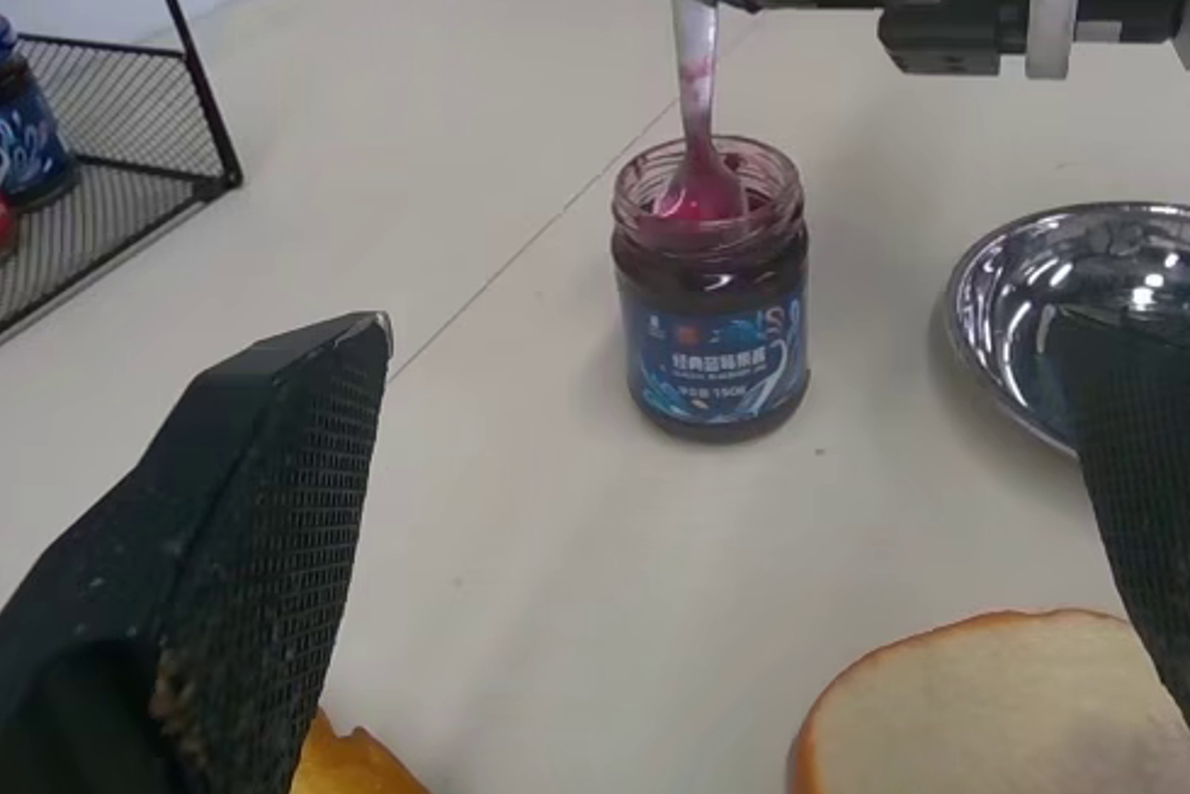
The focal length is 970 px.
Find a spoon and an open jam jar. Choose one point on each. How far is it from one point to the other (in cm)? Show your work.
Spoon: pixel (698, 86), depth ≈ 26.6 cm
Open jam jar: pixel (707, 295), depth ≈ 25.1 cm
Difference across the image ≈ 5.7 cm
Depth difference = 26.6 − 25.1 = 1.5 cm
Straight-line distance = √(difference across the image² + depth difference²) = √(5.7² + 1.5²) = 5.9 cm
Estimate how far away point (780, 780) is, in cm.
20.6
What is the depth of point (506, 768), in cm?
21.3
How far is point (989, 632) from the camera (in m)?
0.220
